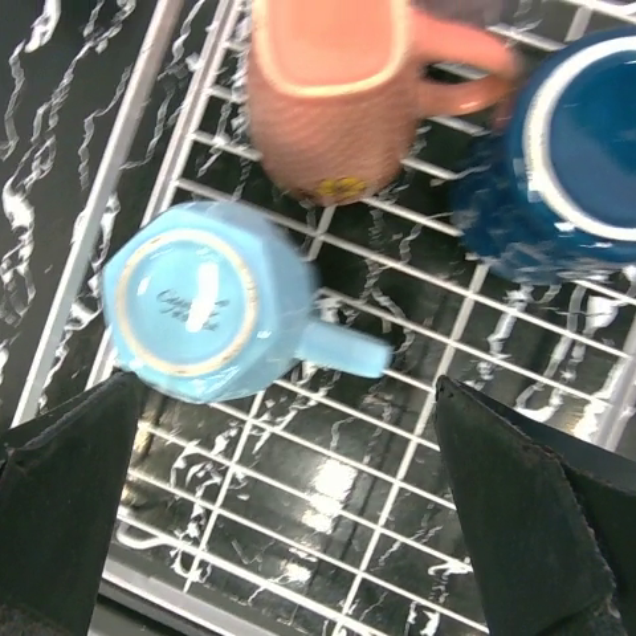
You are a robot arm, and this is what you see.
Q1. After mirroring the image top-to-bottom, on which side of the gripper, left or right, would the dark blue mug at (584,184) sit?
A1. right

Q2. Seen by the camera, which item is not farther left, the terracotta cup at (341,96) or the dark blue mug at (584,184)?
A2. the dark blue mug

